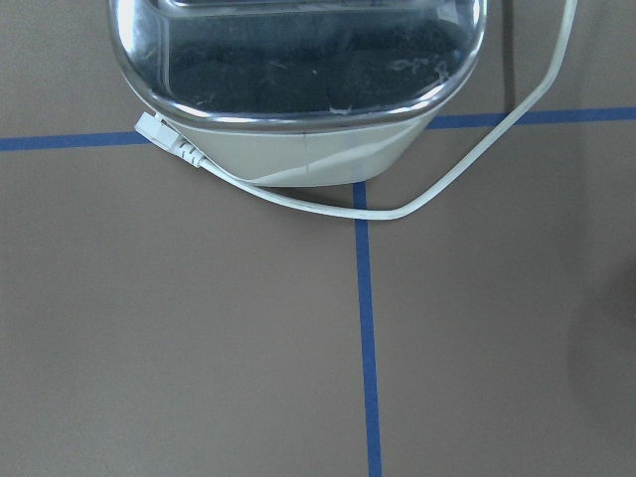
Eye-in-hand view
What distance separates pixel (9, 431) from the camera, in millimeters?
Close to 357 millimeters.

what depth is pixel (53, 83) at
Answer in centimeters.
That's 36.5 centimeters.

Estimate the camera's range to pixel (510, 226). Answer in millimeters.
Looks like 362 millimeters.

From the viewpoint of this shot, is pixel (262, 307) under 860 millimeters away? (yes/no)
yes

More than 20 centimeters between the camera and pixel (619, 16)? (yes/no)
yes

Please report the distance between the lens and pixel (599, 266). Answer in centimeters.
That's 36.2 centimeters.

